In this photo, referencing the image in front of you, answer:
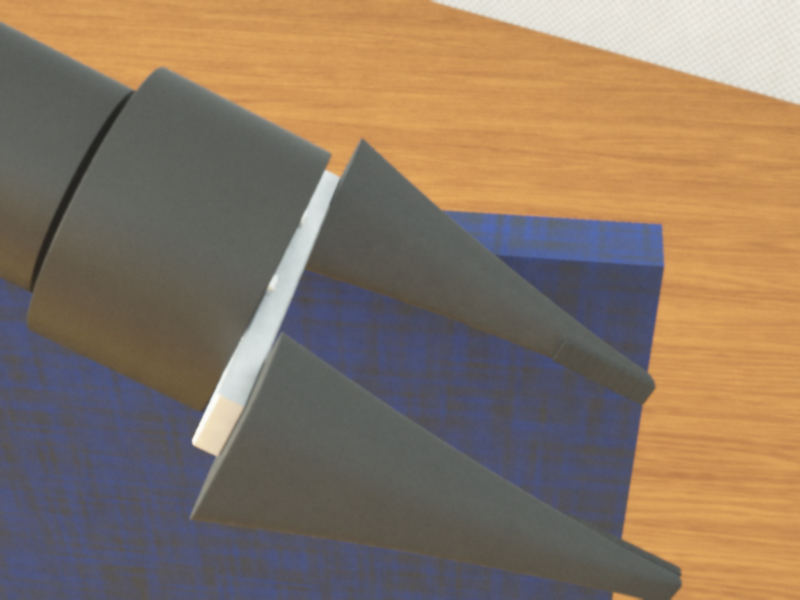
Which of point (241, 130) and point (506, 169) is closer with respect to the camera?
point (241, 130)

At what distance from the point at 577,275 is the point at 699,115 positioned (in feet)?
6.72

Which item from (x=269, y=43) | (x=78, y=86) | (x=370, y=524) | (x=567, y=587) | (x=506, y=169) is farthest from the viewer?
(x=269, y=43)

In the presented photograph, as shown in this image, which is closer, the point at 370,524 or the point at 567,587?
the point at 370,524

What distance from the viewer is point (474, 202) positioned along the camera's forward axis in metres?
2.08

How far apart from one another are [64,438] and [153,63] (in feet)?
7.13

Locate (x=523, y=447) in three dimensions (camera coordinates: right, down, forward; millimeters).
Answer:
(39, 47, 384)

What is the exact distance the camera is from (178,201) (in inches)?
9.39

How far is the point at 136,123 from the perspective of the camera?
24.1 centimetres

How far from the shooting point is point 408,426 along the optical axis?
0.23 meters

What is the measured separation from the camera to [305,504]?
220 millimetres

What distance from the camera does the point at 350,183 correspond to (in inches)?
11.92

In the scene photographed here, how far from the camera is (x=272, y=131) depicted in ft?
0.85

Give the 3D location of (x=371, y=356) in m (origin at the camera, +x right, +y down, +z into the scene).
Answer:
(-0.009, 0.017, 0.368)

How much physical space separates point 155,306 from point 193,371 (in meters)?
0.02

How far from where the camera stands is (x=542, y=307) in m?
0.32

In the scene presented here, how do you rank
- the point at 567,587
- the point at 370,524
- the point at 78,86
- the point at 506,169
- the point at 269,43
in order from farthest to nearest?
1. the point at 269,43
2. the point at 506,169
3. the point at 567,587
4. the point at 78,86
5. the point at 370,524

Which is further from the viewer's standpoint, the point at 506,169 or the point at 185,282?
the point at 506,169

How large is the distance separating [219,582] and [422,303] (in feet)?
0.61

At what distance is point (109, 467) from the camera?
1.370ft

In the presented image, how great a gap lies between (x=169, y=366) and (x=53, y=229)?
3.6 cm

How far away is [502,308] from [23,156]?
12.8 centimetres

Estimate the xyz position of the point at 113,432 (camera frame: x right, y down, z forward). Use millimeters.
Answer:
(-97, 45, 406)
